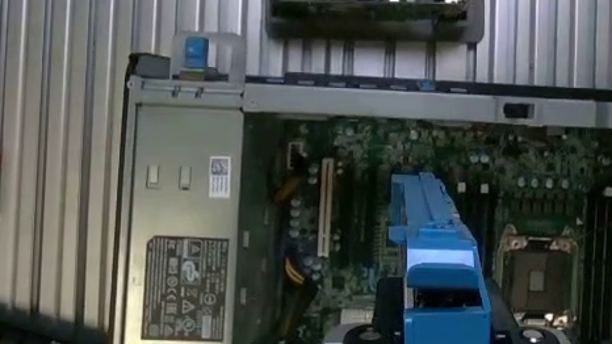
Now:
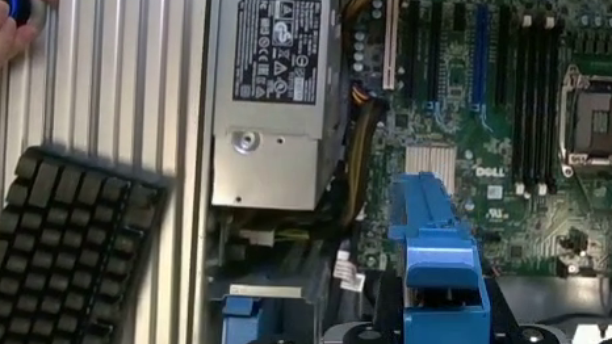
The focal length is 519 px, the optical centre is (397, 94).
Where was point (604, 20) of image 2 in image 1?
[542, 180]
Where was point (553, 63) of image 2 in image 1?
[490, 223]
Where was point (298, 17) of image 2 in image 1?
[206, 256]
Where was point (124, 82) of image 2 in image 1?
[66, 239]
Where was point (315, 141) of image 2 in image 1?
out of view
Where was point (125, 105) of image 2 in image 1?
[67, 263]
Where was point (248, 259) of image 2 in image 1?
out of view
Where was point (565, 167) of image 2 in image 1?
hidden
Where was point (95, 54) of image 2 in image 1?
[37, 211]
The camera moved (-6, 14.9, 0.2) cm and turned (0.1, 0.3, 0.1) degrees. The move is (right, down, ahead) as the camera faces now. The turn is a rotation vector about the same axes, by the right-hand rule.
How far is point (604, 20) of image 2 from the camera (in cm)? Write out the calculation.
Match in image 1: (542, 180)
Lens distortion: small
Without the rotation = (542, 180) rotated by (-0.1, -0.3, -0.1) degrees = (539, 181)
Parallax in y = 181 - 20 = 161 px
Pixels from centre = 181 - 94 = 87 px
Depth = (focal length * move down - pixels from centre * move ahead) / parallax = (519 * 14.9 - 87 * 0.2) / 161 = (7733.1 - 17.4) / 161 = 7715.7 / 161 = 47.9 cm
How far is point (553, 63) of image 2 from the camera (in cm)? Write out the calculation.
Match in image 1: (490, 223)
Lens distortion: small
Without the rotation = (490, 223) rotated by (-0.1, -0.3, -0.1) degrees = (487, 224)
Parallax in y = 224 - 63 = 161 px
Pixels from centre = 224 - 94 = 130 px
Depth = (focal length * move down - pixels from centre * move ahead) / parallax = (519 * 14.9 - 130 * 0.2) / 161 = (7733.1 - 26) / 161 = 7707.1 / 161 = 47.9 cm
